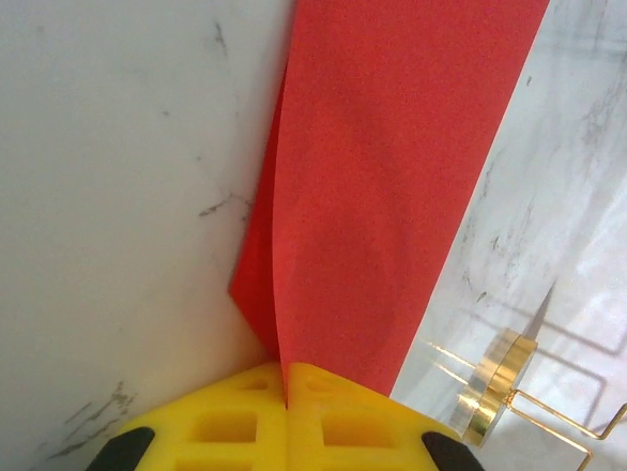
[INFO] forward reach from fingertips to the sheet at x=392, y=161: 2.6cm
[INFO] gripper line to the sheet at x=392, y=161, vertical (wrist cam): up by 4.4cm
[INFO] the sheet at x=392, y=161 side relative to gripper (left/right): right
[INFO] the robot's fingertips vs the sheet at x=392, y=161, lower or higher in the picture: lower
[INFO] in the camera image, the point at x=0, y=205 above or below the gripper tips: above
